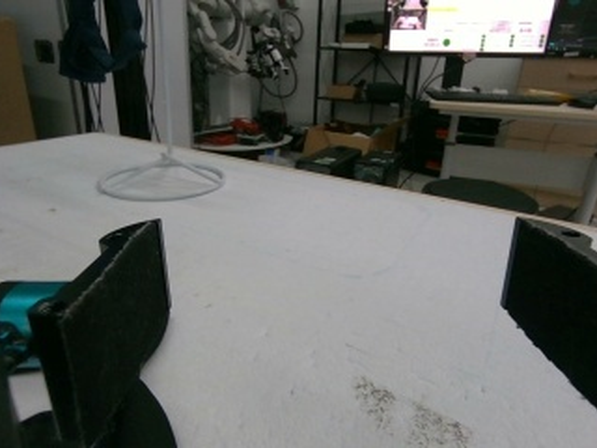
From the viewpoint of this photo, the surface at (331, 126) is 9.6 feet away.
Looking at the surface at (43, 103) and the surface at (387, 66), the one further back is the surface at (387, 66).
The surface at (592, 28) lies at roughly 4.8 feet from the camera.
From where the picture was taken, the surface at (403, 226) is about 1.2 feet away.
